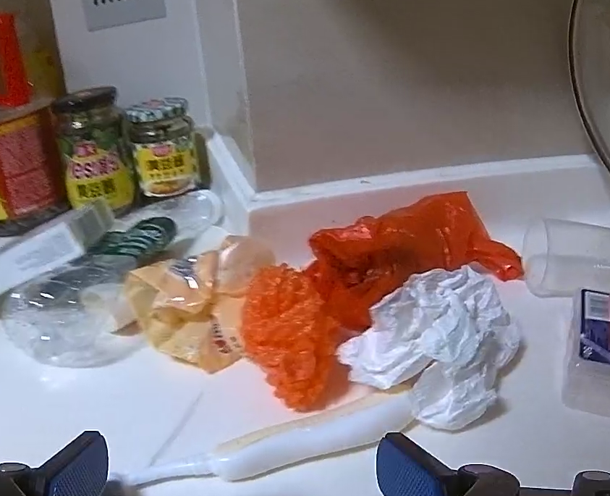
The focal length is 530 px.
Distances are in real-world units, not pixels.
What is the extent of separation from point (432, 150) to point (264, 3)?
0.165m

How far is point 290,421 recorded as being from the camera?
0.807 feet

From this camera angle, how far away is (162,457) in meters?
0.242

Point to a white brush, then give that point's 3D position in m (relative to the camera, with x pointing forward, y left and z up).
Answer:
[294, 448], at (0.236, 0.004, -0.091)

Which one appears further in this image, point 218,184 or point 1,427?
point 218,184

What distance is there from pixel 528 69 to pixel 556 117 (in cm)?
5.5

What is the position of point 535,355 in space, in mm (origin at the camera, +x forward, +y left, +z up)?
(299, -139, -60)

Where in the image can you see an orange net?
(289, 342)

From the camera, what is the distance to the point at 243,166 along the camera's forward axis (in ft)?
1.326

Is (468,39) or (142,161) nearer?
(468,39)

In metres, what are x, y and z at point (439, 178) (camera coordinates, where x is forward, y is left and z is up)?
(0.400, -0.102, 0.054)

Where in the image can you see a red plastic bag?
(401,244)

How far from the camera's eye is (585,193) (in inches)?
17.69

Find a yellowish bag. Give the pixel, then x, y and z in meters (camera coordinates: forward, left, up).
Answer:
(192, 309), at (0.292, 0.062, -0.034)

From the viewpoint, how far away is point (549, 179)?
430mm

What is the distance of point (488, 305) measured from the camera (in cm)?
27.5

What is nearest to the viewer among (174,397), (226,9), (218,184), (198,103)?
(174,397)

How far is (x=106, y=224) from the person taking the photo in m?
0.373

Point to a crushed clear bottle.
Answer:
(70,317)

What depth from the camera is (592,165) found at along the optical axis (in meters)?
0.442

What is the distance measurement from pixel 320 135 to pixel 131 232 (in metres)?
0.145
